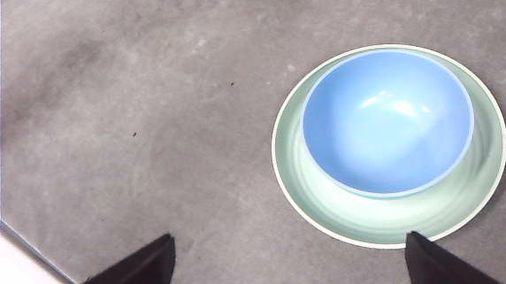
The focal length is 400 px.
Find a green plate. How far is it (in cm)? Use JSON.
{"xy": [356, 219], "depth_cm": 34.9}
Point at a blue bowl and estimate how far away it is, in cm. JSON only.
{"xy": [387, 119], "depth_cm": 38.7}
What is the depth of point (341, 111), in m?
0.38
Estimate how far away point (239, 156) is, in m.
0.41
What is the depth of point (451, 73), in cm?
32.6
